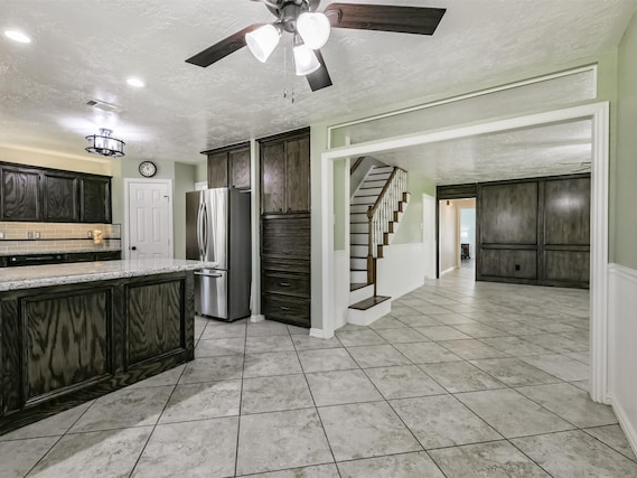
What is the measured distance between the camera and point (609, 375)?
2231 millimetres

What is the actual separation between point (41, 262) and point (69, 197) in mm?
1136

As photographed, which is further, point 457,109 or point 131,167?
point 131,167

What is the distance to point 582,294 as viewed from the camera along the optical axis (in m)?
6.18

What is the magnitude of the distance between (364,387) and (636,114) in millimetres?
2442

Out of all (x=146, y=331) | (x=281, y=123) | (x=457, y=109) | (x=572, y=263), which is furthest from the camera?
(x=572, y=263)

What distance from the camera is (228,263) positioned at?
419cm

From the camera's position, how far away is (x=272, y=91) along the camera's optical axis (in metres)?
2.87

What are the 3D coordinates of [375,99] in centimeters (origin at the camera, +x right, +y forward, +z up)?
(54, 307, 135)

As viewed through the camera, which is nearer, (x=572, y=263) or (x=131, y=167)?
(x=131, y=167)

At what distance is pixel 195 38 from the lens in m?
2.06

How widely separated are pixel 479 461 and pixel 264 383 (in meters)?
1.53

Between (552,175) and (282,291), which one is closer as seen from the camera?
(282,291)

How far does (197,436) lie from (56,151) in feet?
17.5

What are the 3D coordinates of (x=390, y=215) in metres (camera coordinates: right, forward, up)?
(1.27, 5.69, 0.42)

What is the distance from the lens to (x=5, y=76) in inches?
98.6

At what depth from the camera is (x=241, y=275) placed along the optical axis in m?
4.33

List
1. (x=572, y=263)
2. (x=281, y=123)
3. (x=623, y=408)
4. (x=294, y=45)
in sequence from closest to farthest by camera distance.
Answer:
(x=294, y=45) → (x=623, y=408) → (x=281, y=123) → (x=572, y=263)

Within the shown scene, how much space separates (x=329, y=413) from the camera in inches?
83.3

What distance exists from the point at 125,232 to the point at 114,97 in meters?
3.18

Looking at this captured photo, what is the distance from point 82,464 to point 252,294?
276cm

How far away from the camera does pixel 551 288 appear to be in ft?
22.6

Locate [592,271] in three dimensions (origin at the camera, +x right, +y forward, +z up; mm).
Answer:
(1952, 2322, -232)
